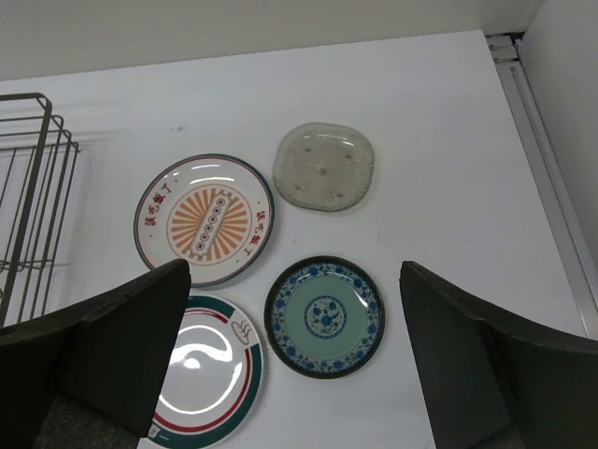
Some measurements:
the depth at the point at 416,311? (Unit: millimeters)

Somewhere near 127 mm.

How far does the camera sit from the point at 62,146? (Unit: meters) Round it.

Looks like 0.59 m.

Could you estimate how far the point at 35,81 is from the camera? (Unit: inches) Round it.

25 in, roughly.

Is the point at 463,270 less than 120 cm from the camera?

yes

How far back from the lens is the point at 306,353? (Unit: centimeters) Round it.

45 cm or so.

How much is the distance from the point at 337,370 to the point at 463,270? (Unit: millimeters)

Estimated: 208 mm.

